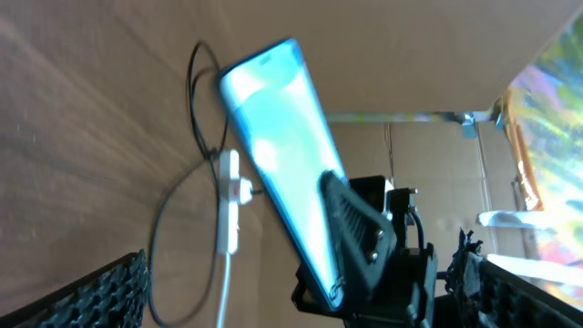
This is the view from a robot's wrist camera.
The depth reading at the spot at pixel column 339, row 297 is 19.0 centimetres.
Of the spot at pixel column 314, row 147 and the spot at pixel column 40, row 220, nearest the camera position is the spot at pixel column 314, row 147.
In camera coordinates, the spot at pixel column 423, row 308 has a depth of 18.2 centimetres.
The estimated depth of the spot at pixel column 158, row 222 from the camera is 37.5 centimetres.
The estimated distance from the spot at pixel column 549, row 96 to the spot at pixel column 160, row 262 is 136.3 centimetres.
